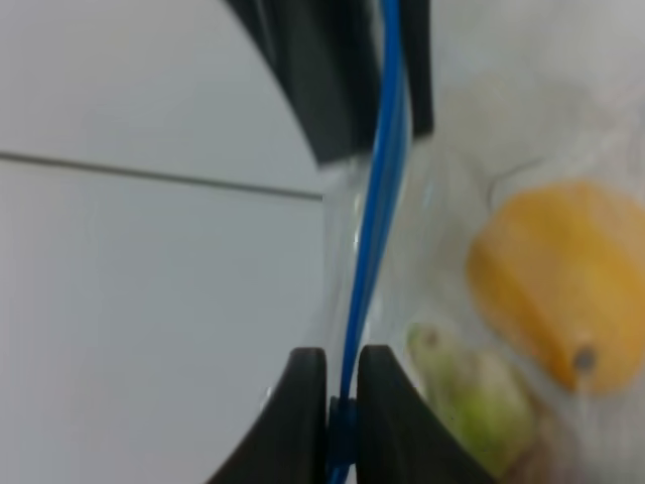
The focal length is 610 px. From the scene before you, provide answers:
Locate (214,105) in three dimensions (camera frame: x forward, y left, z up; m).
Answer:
(0.560, 0.104, 0.128)

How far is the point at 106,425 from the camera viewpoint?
0.447 metres

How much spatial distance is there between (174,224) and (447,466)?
48.7 cm

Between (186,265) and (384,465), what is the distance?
17.89 inches

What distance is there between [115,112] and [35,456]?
0.948ft

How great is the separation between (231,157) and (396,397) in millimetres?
497

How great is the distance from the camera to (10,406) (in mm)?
447

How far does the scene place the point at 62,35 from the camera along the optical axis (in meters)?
0.526

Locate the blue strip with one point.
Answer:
(368, 243)

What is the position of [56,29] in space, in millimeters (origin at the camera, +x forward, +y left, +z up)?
(525, 230, 184)

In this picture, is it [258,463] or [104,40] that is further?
[104,40]

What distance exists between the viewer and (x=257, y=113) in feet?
1.863

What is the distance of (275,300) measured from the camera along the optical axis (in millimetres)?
523

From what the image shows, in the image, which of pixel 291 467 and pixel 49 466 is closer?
pixel 291 467

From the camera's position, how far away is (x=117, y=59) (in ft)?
1.758

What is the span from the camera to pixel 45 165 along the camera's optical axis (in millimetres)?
539

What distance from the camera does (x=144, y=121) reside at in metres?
0.551

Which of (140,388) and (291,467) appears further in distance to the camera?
(140,388)
